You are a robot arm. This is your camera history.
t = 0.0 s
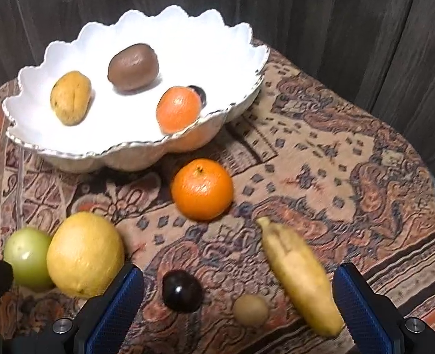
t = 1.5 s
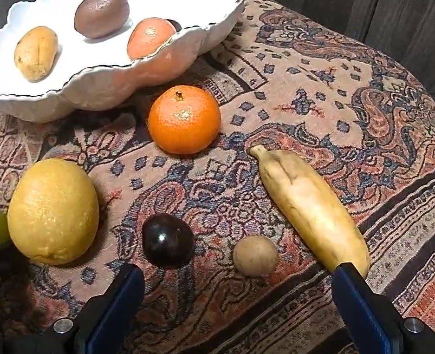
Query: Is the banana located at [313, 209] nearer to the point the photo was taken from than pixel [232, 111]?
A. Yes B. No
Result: A. Yes
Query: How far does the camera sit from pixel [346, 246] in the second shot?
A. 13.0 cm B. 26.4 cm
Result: A. 13.0 cm
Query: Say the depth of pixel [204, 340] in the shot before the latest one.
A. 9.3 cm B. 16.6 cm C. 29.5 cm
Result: B. 16.6 cm
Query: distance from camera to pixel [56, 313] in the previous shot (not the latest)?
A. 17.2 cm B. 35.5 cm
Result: A. 17.2 cm
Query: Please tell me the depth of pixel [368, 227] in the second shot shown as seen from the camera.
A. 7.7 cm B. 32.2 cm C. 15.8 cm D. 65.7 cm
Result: C. 15.8 cm
